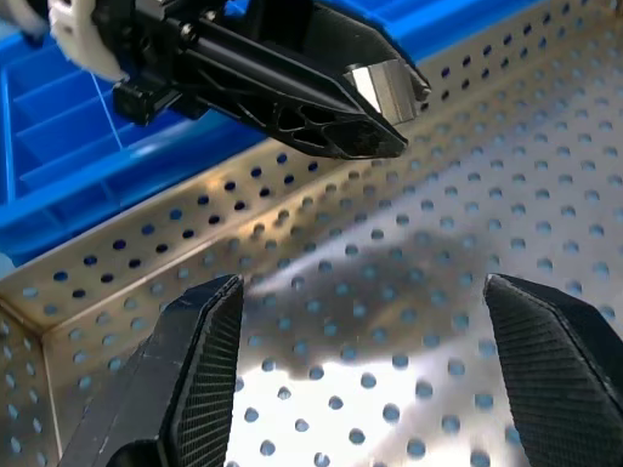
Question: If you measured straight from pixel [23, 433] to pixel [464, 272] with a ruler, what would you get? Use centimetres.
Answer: about 18.9 cm

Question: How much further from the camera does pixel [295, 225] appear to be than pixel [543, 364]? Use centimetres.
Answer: about 17.0 cm

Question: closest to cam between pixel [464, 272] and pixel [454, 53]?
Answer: pixel [464, 272]

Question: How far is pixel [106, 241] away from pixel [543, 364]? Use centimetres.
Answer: about 19.8 cm

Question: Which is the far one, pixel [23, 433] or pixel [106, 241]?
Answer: pixel [106, 241]

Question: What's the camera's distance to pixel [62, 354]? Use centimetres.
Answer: about 22.4 cm

